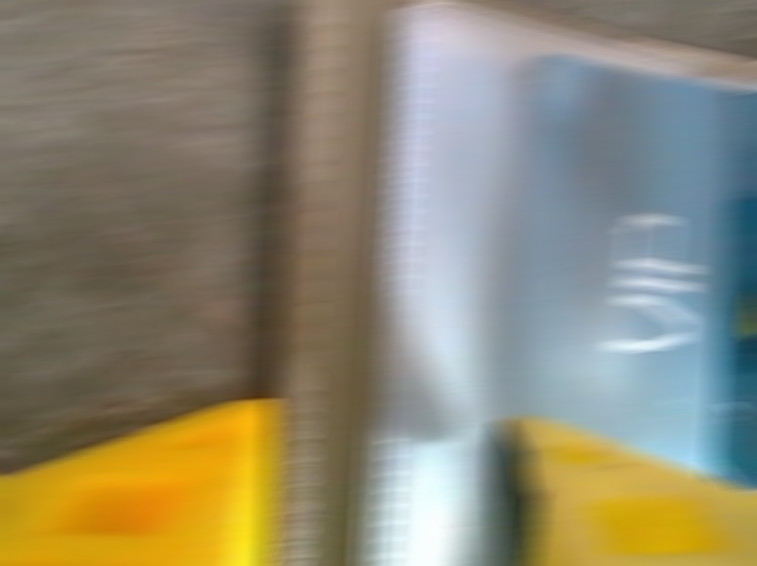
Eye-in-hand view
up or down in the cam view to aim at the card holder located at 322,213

up

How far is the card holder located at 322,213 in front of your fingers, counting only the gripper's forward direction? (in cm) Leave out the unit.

1.5

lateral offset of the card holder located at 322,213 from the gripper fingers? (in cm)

left: 0.9

